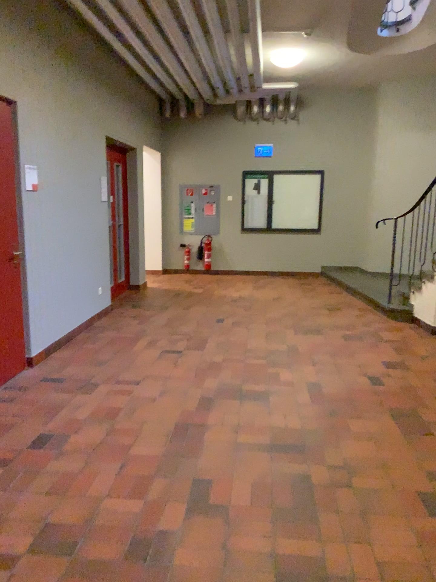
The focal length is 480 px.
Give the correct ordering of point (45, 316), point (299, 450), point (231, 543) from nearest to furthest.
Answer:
point (231, 543)
point (299, 450)
point (45, 316)

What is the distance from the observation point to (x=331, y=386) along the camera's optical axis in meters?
3.83

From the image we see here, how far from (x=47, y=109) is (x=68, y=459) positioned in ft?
10.4

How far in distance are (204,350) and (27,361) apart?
1.61m

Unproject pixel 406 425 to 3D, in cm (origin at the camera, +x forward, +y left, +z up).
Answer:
(316, -124, -92)

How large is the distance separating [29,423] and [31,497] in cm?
87

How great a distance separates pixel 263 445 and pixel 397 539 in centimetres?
95

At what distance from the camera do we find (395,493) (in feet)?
7.89

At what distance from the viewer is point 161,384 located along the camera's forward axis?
3.82m

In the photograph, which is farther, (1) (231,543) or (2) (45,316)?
(2) (45,316)

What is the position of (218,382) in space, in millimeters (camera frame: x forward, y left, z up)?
(3891, -7, -784)

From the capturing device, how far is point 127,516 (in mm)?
2209

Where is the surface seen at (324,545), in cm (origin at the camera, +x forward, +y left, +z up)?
(203, -45, -110)

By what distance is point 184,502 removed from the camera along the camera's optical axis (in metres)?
2.32

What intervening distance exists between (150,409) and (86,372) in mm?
940

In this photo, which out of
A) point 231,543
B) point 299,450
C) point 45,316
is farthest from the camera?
point 45,316

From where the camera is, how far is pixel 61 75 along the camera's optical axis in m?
4.64

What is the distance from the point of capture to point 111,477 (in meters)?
2.51

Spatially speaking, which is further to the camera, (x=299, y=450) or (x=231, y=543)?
(x=299, y=450)

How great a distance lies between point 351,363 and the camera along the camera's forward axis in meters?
4.37

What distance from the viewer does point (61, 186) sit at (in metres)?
4.72

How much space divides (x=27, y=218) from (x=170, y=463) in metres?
2.49
